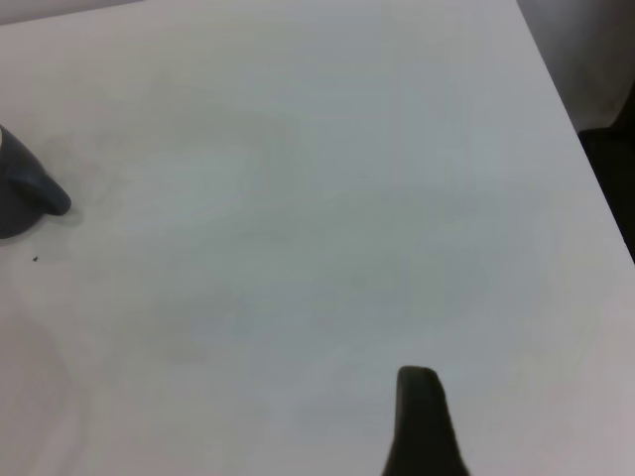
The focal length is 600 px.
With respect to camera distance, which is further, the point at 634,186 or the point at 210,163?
the point at 634,186

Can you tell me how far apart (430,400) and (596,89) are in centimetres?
104.7

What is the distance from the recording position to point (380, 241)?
0.53 metres

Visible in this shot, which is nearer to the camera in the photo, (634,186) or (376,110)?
(376,110)

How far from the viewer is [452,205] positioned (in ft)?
1.77

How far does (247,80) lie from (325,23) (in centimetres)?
11.5

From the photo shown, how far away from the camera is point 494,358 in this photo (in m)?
0.47

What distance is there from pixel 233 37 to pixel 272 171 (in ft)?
0.62

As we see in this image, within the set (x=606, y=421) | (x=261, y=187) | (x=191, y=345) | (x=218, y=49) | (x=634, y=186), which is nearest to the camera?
(x=606, y=421)

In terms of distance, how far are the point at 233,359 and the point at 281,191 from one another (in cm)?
16.5

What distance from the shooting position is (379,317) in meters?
0.49

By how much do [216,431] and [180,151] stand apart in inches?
10.90

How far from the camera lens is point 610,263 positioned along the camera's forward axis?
49.9cm

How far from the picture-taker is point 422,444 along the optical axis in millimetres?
95

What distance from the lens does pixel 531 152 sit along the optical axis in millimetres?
561

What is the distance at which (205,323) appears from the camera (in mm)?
502

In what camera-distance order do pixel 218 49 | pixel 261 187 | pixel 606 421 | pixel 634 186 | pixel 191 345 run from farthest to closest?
pixel 634 186 > pixel 218 49 > pixel 261 187 > pixel 191 345 > pixel 606 421

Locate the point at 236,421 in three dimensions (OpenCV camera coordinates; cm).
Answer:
(-5.7, 13.6, 45.9)

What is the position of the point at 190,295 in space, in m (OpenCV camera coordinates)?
(-0.103, 0.044, 0.516)

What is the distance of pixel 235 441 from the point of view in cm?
45.2

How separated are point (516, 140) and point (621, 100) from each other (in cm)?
58.6

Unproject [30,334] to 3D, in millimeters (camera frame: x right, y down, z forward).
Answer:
(-236, 77, 509)

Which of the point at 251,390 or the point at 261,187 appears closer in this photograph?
the point at 251,390
